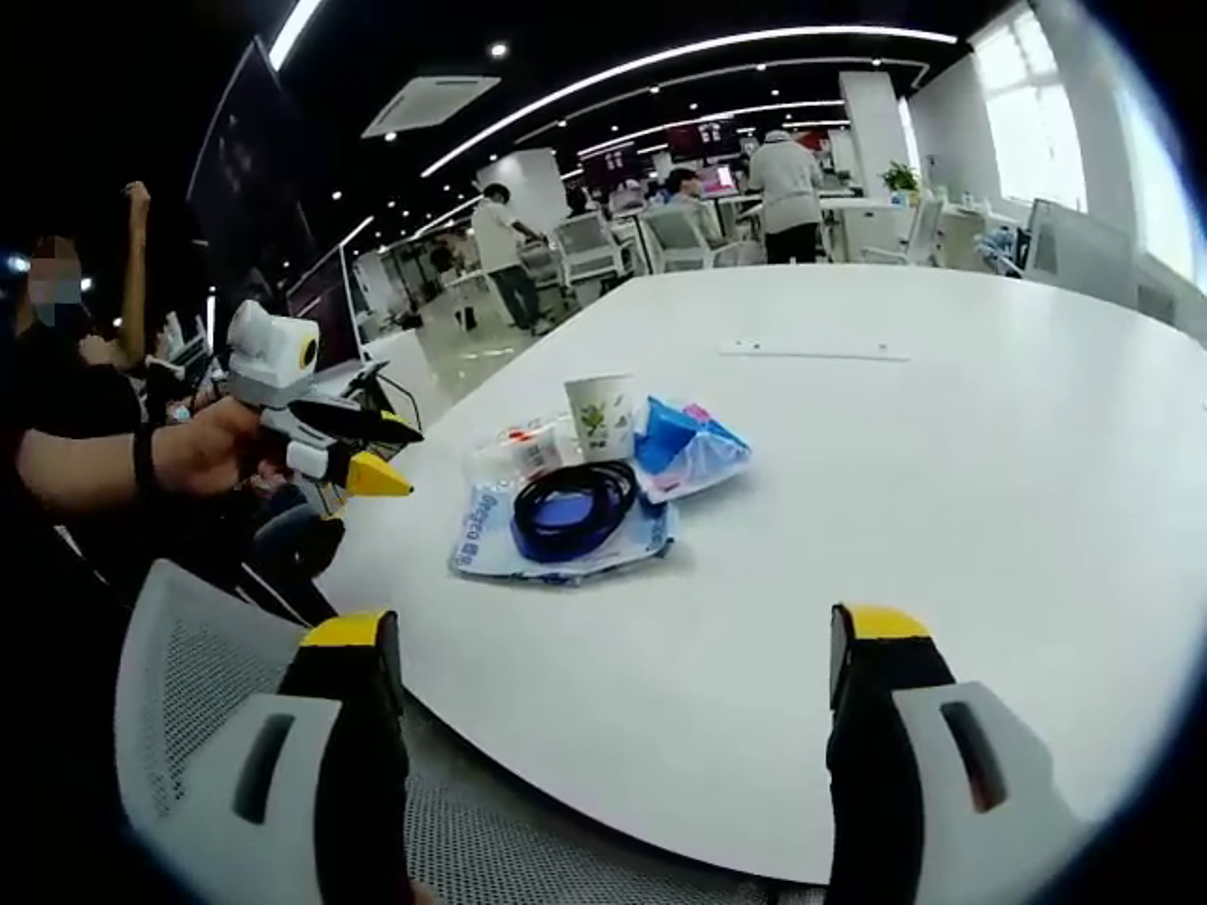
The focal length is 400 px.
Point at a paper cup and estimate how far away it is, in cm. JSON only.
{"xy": [604, 410], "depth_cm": 36.9}
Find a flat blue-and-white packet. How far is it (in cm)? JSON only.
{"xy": [506, 538], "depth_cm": 35.9}
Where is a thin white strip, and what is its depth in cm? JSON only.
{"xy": [813, 347], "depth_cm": 50.9}
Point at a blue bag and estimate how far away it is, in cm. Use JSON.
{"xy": [687, 444], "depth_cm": 34.0}
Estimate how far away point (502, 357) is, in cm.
342.8
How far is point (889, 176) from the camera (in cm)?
211.3
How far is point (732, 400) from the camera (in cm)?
45.3
